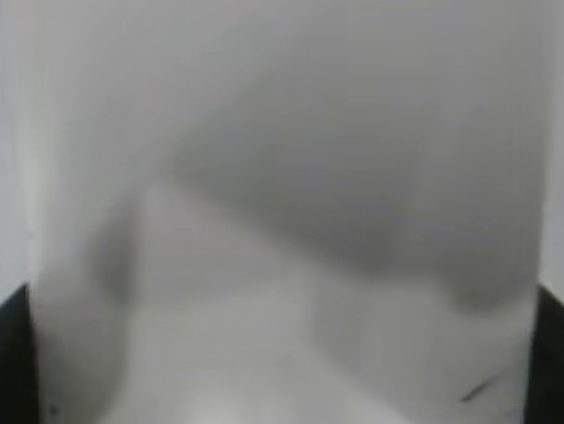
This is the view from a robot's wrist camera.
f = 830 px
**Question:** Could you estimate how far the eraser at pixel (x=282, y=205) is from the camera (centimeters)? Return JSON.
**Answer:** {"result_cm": 9.5}

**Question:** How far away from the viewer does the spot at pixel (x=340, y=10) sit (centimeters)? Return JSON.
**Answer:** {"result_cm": 9.0}

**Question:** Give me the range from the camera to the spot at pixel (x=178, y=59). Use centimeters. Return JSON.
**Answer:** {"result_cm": 9.1}

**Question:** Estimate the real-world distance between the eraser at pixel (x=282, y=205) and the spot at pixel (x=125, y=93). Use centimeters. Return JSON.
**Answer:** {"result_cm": 2.2}

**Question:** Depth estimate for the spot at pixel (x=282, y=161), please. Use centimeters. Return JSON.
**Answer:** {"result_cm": 9.3}

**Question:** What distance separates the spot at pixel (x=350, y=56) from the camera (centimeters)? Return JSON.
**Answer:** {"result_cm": 9.1}

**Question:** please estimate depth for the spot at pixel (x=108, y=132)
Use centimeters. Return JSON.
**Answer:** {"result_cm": 9.3}

